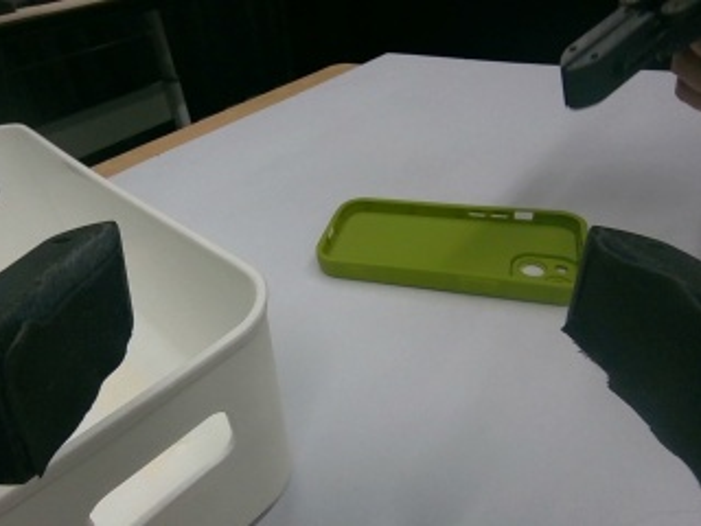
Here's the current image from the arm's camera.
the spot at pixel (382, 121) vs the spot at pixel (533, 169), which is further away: The spot at pixel (382, 121)
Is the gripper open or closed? It's open
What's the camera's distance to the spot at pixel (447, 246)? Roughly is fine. 12 in
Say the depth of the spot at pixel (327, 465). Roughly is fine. 8 in
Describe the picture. A green phone case lies on a white-covered table beside a white plastic bin, with dark gripper fingers at the left and right edges.
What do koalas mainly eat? Eucalyptus leaves
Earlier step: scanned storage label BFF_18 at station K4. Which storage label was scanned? The scanned storage label was BFF_18.
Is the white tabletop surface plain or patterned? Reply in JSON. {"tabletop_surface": "plain"}
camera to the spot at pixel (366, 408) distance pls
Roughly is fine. 8 in
